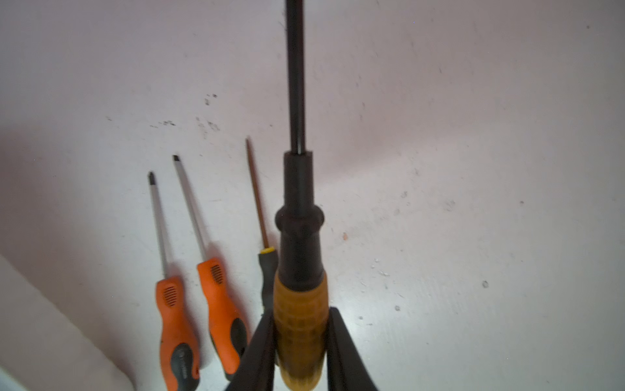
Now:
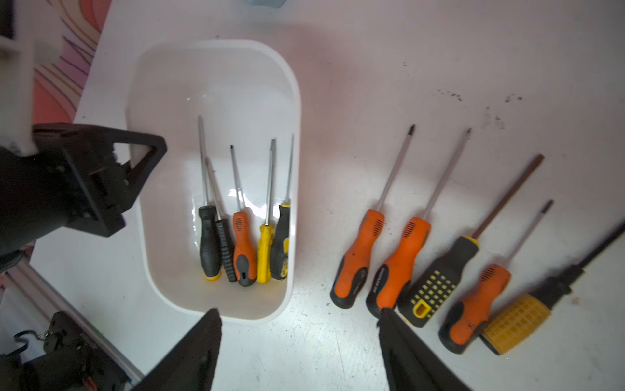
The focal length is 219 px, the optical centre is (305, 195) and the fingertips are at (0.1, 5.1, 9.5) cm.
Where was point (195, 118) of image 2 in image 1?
out of view
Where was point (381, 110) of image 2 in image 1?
[116, 175]
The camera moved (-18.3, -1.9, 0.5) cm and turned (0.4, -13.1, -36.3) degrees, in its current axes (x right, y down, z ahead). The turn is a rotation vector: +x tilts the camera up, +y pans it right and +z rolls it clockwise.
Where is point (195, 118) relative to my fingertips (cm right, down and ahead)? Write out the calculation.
Match in image 1: out of view, so can't triangulate
Depth ≈ 27.7 cm
Right of the camera ≈ -13.8 cm
Down from the camera ≈ -9.1 cm
From the fingertips = (right, down, depth) − fingertips = (-13.8, -9.1, 27.7) − (0.1, 5.1, 9.5) = (-13.9, -14.2, 18.2) cm
Is that point where the fingertips would close? no
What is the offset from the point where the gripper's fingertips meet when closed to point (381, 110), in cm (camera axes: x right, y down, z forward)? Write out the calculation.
Match in image 1: (116, 175)
Lens distortion: small
Corrected for the turn = (116, 175) rotated by (-0.4, 13.1, 36.3) degrees = (227, 99)
Parallax in x = 227 − 381 = -154 px
Pixels from centre = 227 − 305 = -78 px
Depth = (focal length × move right − pixels from centre × move ahead) ÷ parallax = (219 × (-18.3) − (-78) × 0.5) ÷ (-154) = (-4007.7 − (-39)) ÷ (-154) = -3968.7 ÷ (-154) = 25.8 cm
Right of the camera ≈ 9.0 cm
Down from the camera ≈ -9.3 cm
From the fingertips = (right, down, depth) − fingertips = (9.0, -9.3, 25.8) − (0.1, 5.1, 9.5) = (8.9, -14.4, 16.3) cm
Is that point where the fingertips would close? no
